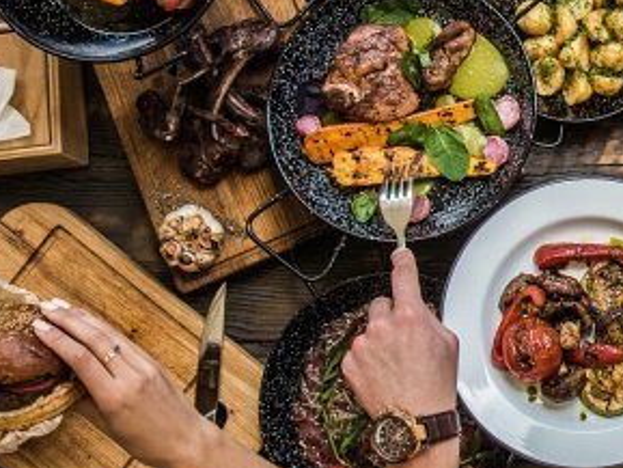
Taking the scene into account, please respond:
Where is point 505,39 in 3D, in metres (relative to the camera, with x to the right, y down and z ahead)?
(0.42, -0.41, 2.36)

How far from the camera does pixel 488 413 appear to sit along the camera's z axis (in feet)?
7.48

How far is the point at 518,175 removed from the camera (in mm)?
2308

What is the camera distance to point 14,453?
2467mm

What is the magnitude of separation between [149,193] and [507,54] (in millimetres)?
853

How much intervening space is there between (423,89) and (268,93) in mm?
334

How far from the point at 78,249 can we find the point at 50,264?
0.24ft

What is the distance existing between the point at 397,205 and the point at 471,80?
1.12 ft

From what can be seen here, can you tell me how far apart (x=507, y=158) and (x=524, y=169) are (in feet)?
0.51

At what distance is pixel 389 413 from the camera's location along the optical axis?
2050 mm

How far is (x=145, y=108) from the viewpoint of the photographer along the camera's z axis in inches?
99.3

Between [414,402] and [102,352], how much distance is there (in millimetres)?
581

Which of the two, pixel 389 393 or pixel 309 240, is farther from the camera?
pixel 309 240

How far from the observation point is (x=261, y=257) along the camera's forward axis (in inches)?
98.0

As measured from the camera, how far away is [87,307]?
2.52 meters

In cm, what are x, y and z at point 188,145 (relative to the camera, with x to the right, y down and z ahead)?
(-27, -20, 252)

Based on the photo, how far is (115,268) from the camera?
251cm

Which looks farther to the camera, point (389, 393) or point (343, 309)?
point (343, 309)

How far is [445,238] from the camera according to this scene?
8.14 ft

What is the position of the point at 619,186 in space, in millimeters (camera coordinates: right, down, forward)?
(645, -99, 2288)
